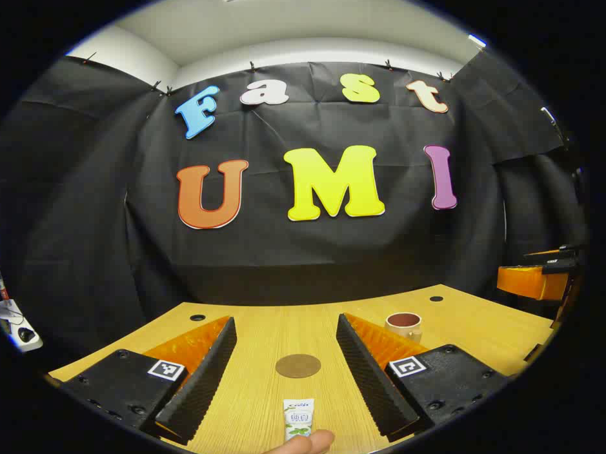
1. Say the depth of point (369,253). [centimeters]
~69.1 cm
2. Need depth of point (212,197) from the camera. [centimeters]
~67.8 cm
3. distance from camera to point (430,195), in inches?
~27.1 in
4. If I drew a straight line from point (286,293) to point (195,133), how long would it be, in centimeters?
~80.4 cm
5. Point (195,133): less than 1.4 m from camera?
yep
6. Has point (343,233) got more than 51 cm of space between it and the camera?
yep
